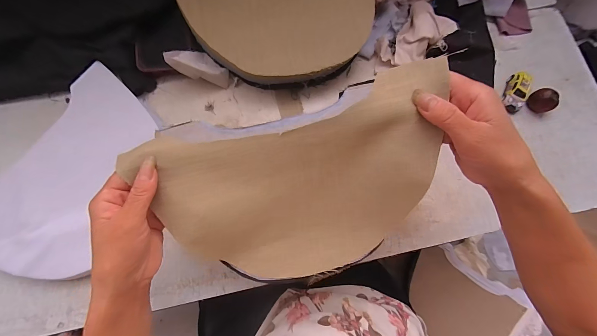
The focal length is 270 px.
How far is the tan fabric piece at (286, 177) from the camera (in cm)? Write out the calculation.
Edges: (115, 173), (448, 80)
Actual span ≈ 33.6 cm
Span in the image = √((448 - 115)² + (173 - 80)²) = 346 px
Depth = focal length × actual span / span in the image = 270 × 33.6 / 346 = 26.2 cm
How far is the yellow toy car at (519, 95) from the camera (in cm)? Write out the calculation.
Edges: (522, 71), (511, 114)
Actual span ≈ 6.9 cm
Span in the image = √((522 - 511)² + (114 - 71)²) = 44 px
Depth = focal length × actual span / span in the image = 270 × 6.9 / 44 = 42.3 cm
